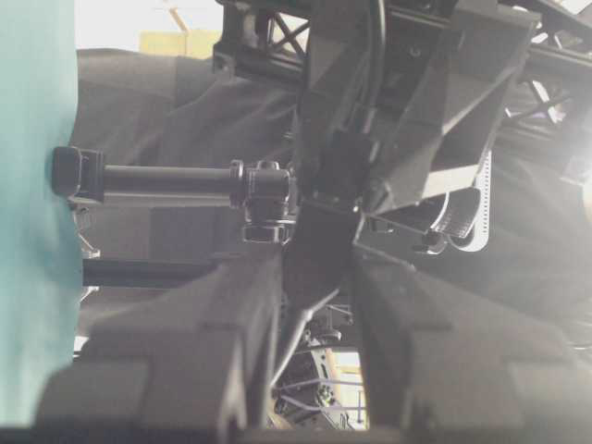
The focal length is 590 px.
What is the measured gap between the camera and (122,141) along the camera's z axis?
2.928ft

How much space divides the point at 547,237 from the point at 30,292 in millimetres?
883

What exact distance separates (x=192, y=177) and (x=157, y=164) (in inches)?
16.49

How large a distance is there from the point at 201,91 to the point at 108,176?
0.469 metres

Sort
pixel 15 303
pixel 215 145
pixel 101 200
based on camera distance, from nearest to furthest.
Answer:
1. pixel 15 303
2. pixel 101 200
3. pixel 215 145

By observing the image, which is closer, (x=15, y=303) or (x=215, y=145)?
(x=15, y=303)

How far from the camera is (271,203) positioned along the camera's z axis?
490 mm

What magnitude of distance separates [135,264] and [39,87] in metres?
0.146

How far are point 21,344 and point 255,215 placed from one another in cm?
20.4

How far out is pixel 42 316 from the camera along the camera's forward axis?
1.317 feet

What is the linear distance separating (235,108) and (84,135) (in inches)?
9.11

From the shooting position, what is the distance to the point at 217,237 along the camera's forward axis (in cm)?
92.5

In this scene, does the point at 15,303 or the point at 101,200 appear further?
the point at 101,200

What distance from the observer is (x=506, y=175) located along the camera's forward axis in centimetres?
102.9

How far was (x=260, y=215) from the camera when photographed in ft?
1.617

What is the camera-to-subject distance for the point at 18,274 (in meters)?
0.365

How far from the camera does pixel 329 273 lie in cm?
16.1

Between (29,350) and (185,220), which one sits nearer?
(29,350)

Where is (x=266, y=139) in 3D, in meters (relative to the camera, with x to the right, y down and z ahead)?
(-0.028, -0.120, 0.897)

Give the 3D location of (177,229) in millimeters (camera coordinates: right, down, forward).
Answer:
(-170, 18, 924)

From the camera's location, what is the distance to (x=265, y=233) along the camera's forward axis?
1.639 ft

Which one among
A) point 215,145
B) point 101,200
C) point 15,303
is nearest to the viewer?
point 15,303

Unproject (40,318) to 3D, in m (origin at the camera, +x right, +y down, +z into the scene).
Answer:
(-0.167, 0.068, 0.400)
